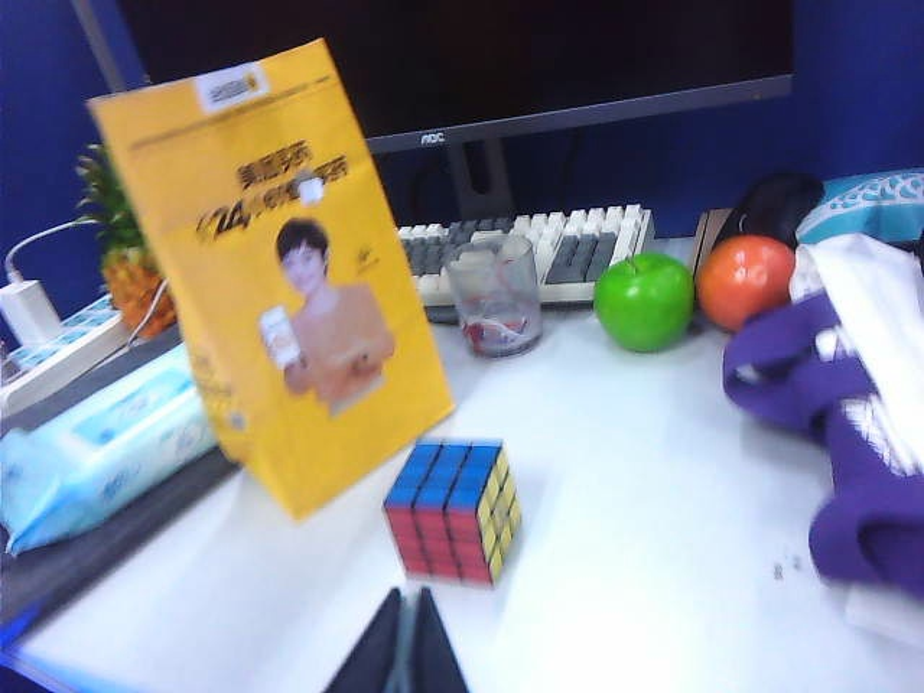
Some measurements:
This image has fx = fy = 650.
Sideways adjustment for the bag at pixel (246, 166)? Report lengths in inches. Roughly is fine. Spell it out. left by five inches
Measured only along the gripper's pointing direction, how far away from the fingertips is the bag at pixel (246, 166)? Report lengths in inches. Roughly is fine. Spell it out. thirteen inches
